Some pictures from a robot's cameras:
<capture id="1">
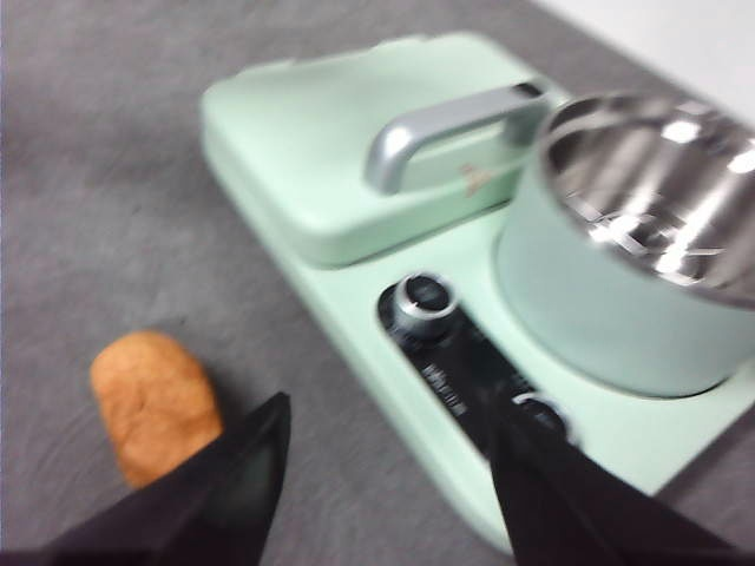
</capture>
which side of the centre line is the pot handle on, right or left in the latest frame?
Right.
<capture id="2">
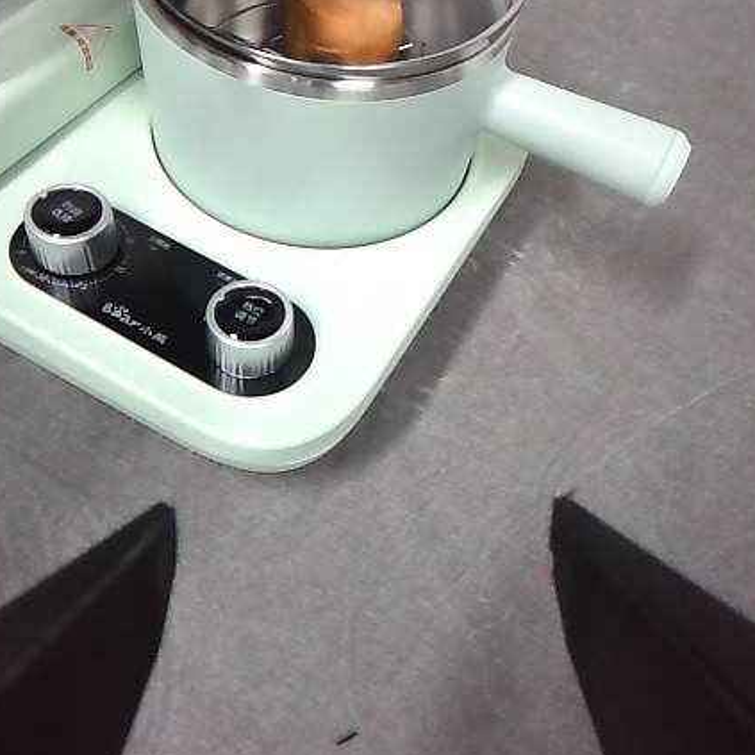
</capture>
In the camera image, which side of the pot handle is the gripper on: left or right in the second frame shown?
Left.
